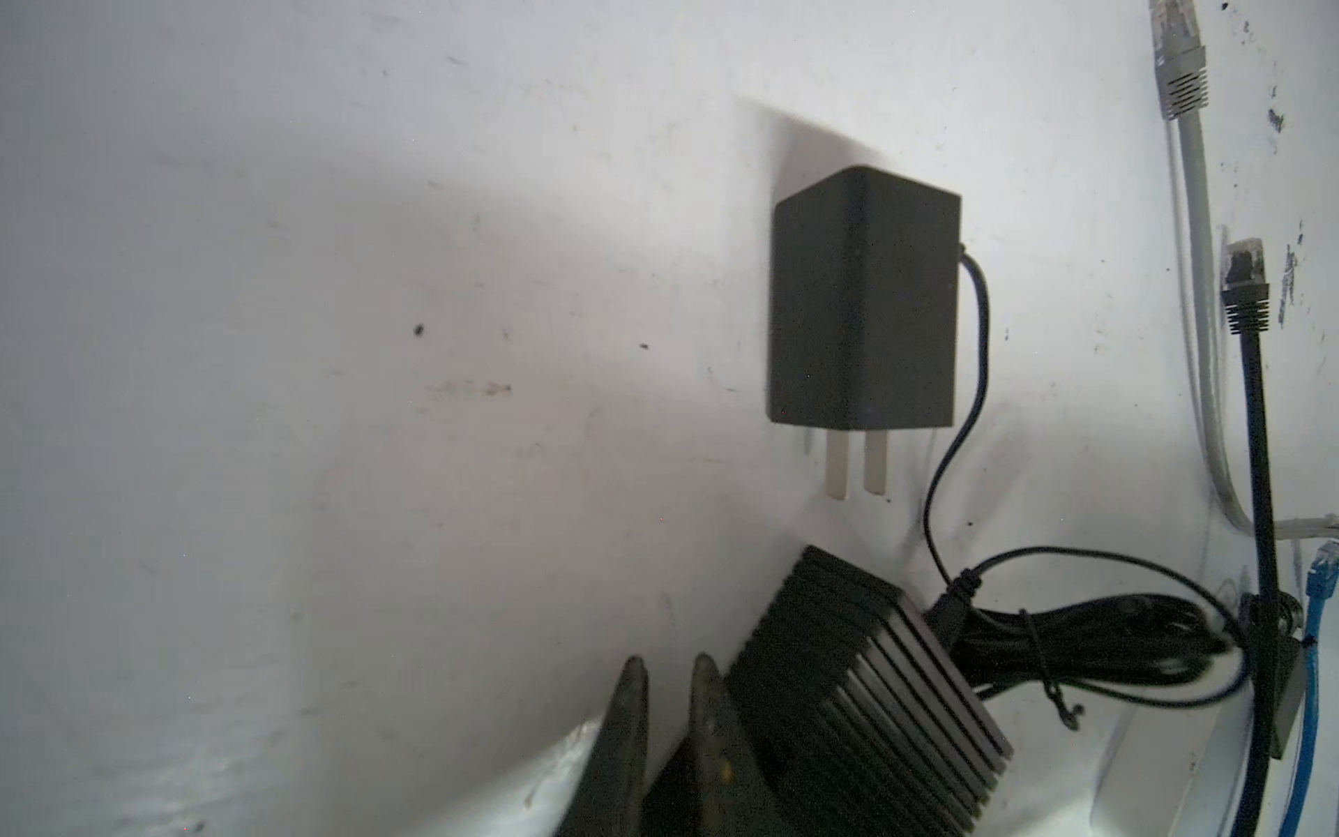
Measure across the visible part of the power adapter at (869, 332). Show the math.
Real size ≈ 4.0 cm
Opposite edges: (769, 329), (955, 335)
Apparent size = sqrt((955 - 769)^2 + (335 - 329)^2) = 186 px
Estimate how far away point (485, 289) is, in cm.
8.3
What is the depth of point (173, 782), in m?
0.068
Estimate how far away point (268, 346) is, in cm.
7.0
